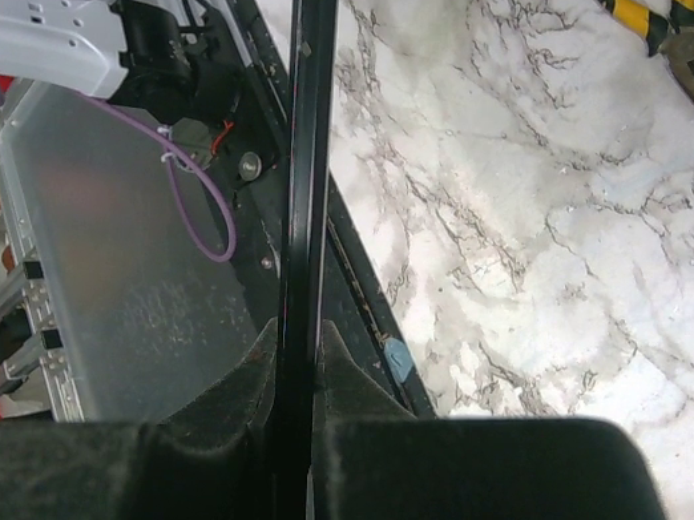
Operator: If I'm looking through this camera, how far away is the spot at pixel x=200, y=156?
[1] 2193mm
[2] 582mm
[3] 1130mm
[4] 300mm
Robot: 2
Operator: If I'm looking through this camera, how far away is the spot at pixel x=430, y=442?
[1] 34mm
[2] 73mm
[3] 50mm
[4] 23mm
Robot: 1
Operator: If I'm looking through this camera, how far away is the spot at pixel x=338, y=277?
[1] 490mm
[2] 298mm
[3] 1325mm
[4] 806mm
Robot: 1
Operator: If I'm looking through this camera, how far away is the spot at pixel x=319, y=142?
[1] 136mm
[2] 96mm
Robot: 2
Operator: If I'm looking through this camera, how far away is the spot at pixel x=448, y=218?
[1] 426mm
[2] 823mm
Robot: 1
